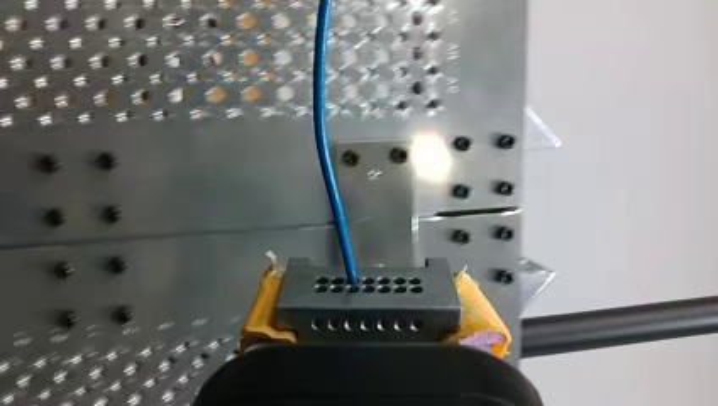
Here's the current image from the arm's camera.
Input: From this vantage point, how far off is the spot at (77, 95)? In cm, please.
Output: Roughly 28.3 cm.
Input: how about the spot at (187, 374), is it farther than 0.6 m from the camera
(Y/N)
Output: N
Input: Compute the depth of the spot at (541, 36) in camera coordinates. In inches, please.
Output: 13.7 in, roughly.
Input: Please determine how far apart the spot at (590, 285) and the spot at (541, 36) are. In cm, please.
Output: approx 19.2 cm
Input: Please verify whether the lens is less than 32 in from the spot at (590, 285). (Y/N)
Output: Y
